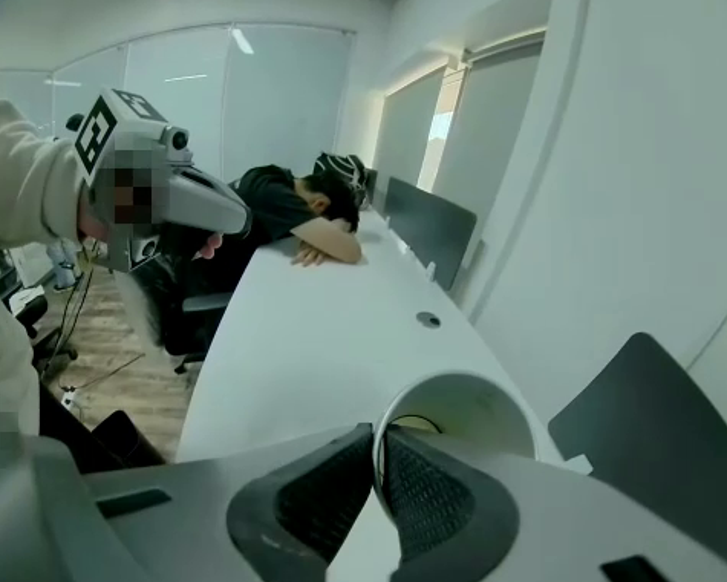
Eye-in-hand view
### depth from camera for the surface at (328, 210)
Around 856 mm.

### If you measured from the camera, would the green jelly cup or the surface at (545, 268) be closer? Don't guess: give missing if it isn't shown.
missing

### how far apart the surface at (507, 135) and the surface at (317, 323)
Approximately 964 mm.

